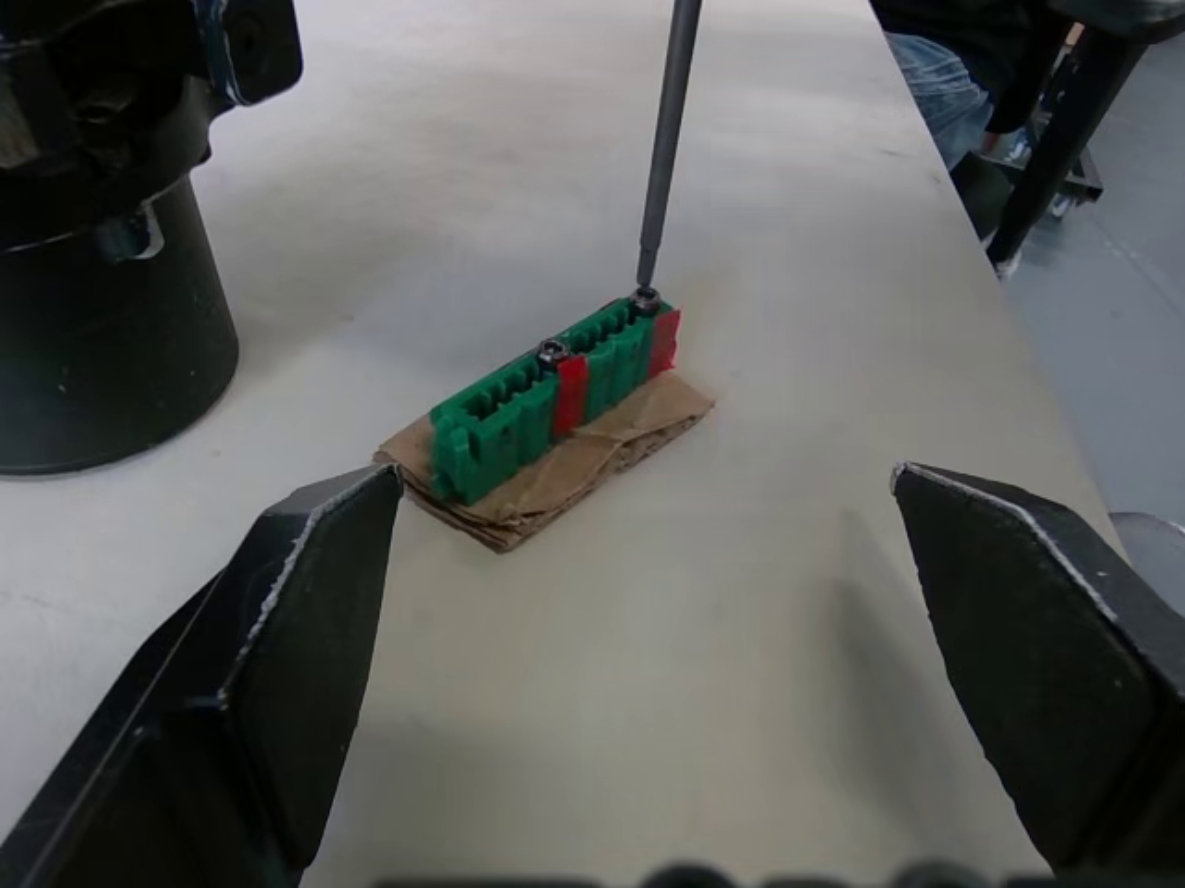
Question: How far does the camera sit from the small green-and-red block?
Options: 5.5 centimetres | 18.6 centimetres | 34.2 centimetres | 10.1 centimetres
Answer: 10.1 centimetres

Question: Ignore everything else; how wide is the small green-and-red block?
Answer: 1.4 centimetres

